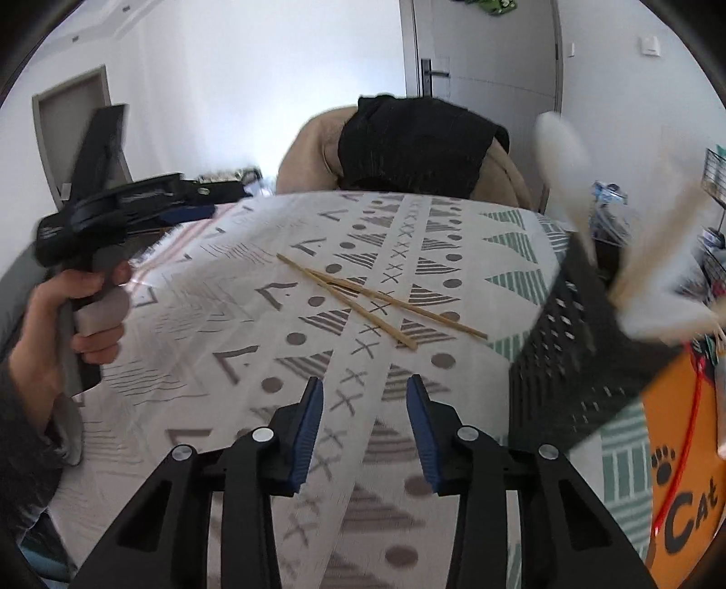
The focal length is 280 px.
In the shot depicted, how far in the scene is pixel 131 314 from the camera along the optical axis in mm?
278

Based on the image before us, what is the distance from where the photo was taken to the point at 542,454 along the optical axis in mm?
62

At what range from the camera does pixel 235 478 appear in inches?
2.21

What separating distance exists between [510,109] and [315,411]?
1.704 metres

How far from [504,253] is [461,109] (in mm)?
361

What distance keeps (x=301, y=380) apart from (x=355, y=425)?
0.185ft

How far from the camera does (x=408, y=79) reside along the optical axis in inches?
43.14

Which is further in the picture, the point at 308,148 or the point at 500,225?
the point at 308,148

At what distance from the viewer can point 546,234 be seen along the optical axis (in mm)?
322

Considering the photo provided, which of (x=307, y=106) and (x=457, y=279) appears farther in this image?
(x=307, y=106)

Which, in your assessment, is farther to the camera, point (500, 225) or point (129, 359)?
point (500, 225)

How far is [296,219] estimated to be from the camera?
0.391 meters

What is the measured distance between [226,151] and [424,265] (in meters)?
2.040

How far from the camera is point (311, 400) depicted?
0.098m

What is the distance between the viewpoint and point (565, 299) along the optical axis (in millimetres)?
113

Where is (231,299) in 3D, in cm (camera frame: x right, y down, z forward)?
(-14.0, -1.3, 27.5)

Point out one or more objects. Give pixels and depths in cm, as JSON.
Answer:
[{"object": "patterned cloth-covered bench", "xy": [218, 326], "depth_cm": 25.0}, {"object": "black perforated plastic utensil holder", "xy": [576, 354], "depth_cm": 9.4}]

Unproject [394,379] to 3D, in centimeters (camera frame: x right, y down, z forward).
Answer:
(2.3, 5.0, 19.8)
